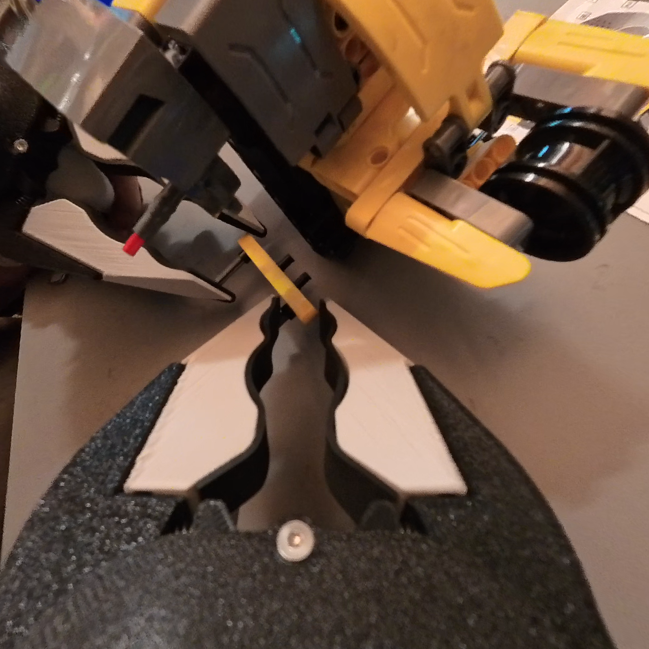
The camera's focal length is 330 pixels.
Query: please estimate depth for the surface at [336, 127]
Roughly is fine.
Result: about 9 cm
Query: How far would I have to move to get from the black wheel at [572, 186] to the surface at [615, 244] in a straight line? Roughly is fine.
Result: about 8 cm
Query: Between the beam at [284, 283] and the black wheel at [572, 186], which is at greater depth?
Result: the beam
Query: Estimate how far the surface at [631, 638] lies from the beam at [284, 283] in the physical scene. Roughly is fine.
Result: about 16 cm
Query: how far away is the surface at [336, 127] from the surface at [253, 190]
Roughly is fine.
Result: about 15 cm
